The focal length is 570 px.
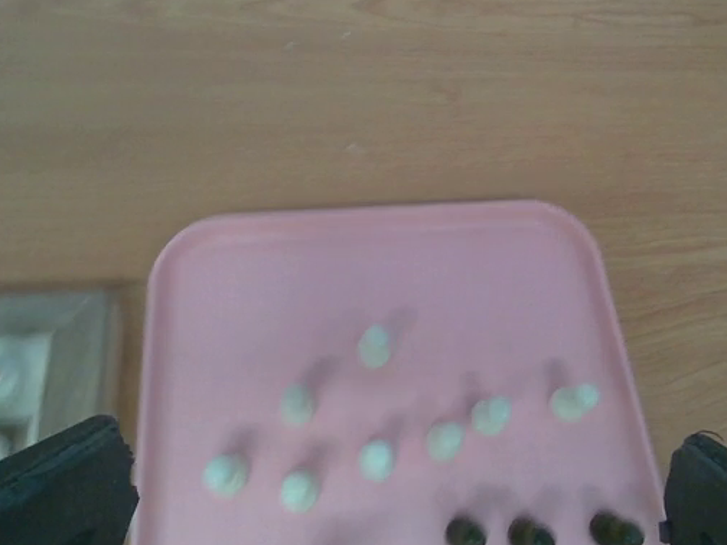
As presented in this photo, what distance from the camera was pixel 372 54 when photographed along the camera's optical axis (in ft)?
1.129

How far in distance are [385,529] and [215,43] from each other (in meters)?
0.286

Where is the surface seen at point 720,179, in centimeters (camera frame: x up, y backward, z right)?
(5.5, -31.7, 21.0)

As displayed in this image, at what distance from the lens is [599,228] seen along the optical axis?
11.88 inches

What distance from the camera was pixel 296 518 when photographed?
0.791ft

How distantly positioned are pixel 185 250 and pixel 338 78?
0.138m

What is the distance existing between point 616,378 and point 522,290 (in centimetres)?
6.1

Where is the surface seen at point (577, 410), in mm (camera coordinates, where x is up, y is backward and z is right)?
(-62, -250, 97)

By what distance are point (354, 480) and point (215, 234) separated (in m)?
0.135

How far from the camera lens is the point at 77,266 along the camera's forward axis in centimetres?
28.6

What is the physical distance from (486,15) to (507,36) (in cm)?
2.2

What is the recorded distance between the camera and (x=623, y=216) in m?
0.305

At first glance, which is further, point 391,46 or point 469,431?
point 391,46

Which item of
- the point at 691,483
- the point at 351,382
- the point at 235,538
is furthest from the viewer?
the point at 351,382

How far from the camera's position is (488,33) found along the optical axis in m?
0.354

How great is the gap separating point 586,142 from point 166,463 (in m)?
0.278

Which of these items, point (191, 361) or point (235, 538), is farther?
point (191, 361)

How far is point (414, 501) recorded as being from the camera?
0.802 feet

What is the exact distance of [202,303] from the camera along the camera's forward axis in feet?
0.905

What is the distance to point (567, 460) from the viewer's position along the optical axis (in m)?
0.252

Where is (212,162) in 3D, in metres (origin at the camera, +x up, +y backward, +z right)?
(0.060, -0.311, -0.082)

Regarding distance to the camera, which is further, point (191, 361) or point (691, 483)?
point (191, 361)

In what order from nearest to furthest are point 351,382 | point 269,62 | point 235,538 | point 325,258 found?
point 235,538, point 351,382, point 325,258, point 269,62
